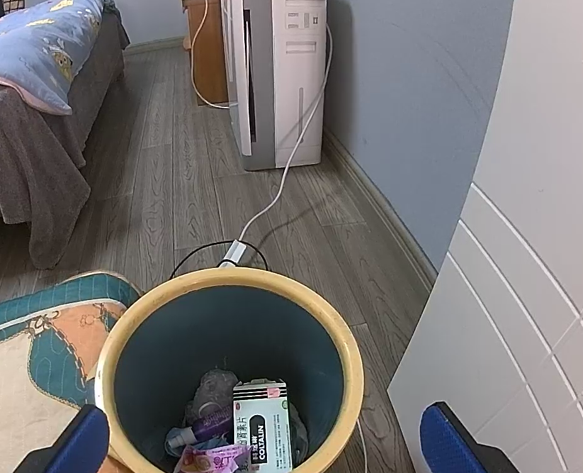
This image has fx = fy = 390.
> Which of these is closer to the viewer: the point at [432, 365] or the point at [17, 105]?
Looking at the point at [432, 365] and the point at [17, 105], the camera sits closer to the point at [432, 365].
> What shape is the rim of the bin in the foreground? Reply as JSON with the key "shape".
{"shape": "round"}
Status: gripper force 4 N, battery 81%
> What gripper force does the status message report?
4 N
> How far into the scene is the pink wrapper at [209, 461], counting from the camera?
Along the camera's viewing axis, the pink wrapper at [209, 461] is 394 millimetres out.
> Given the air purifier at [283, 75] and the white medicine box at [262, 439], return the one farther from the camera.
Depth comparison of the air purifier at [283, 75] and the white medicine box at [262, 439]: the farther is the air purifier.
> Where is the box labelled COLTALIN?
The COLTALIN box is inside the round bin.
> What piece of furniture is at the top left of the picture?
A bed
